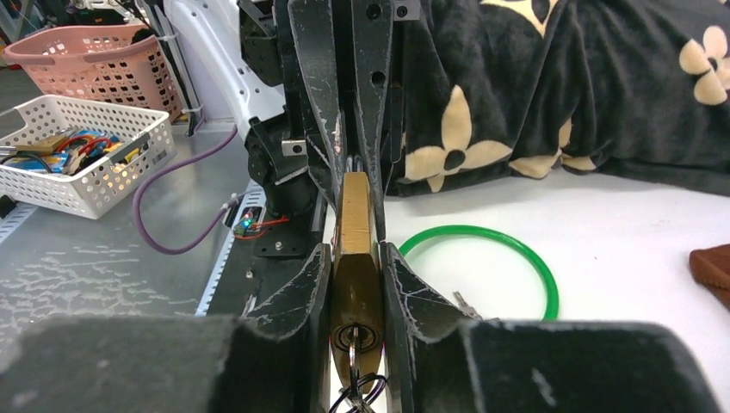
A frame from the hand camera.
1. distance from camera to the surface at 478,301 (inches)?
16.4
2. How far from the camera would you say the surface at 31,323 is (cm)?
42.5
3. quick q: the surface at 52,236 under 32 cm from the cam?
no
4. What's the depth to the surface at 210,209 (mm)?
568
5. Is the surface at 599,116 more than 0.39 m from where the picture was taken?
yes
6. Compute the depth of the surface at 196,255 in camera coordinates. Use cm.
49.5
